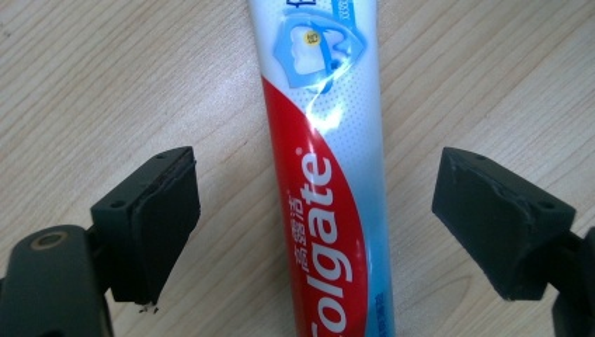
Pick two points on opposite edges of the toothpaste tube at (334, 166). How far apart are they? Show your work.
True size ≈ 3.7 cm
Opposite edges: (277, 170), (382, 164)
Size in pixels = √((382 − 277)² + (170 − 164)²) = 105 px
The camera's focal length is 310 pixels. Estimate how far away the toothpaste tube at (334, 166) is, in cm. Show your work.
Depth = focal length × true size / size in pixels = 310 × 3.7 / 105 = 10.9 cm
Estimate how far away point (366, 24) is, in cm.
10.3
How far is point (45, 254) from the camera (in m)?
0.06
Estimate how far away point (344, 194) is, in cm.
10.1
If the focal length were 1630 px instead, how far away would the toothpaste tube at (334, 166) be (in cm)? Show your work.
Depth = focal length × true size / size in pixels = 1630 × 3.7 / 105 = 57.4 cm
